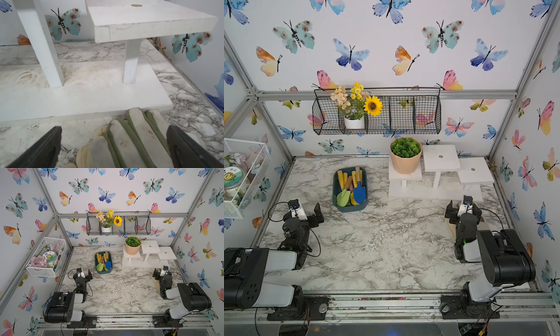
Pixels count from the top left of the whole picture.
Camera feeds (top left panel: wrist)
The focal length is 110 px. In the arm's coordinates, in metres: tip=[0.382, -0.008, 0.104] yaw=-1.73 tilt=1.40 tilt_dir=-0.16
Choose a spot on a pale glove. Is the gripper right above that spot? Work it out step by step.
Pale glove: pixel (124, 143)
Where the gripper would land: (110, 166)
Offset right in the picture ≈ 0.019 m
Offset up in the picture ≈ 0.025 m
Picture right, in the arm's axes = (cos(yaw), sin(yaw)) = (cos(-1.73), sin(-1.73)) = (-0.159, -0.987)
Picture up, in the arm's axes = (-sin(yaw), cos(yaw)) = (0.987, -0.159)
Move = offset right · picture right + offset up · picture up = 0.019 · (-0.159, -0.987) + 0.025 · (0.987, -0.159) = (0.022, -0.023) m
Target = tip + move = (0.382, -0.008) + (0.022, -0.023) = (0.404, -0.031) m
Distance to move = √(0.022² + (-0.023)²) = 0.032 m
Lined up (within 0.02 m)? 0.032 ≥ 0.02, so no
